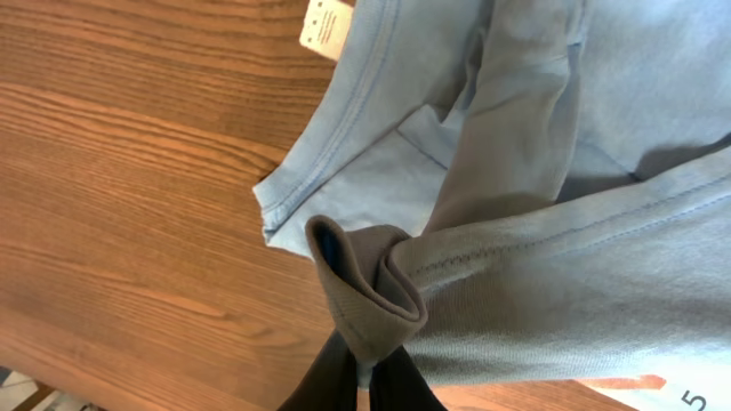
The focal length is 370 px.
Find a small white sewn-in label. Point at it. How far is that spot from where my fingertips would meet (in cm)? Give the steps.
Where the fingertips would meet: pixel (363, 337), depth: about 9.5 cm
Small white sewn-in label: pixel (328, 16), depth: about 18.2 cm
Ahead = object depth - fingertip depth = 18.2 - 9.5 = 8.7 cm
Right of the fingertips: about -1.8 cm
Down from the fingertips: about -12.7 cm
Total distance = sqrt(ahead^2 + right^2 + down^2) = sqrt(8.7^2 + (-1.8)^2 + (-12.7)^2) = 15.5 cm
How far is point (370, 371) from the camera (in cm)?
7.5
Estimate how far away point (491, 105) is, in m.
0.161
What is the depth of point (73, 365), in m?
0.447
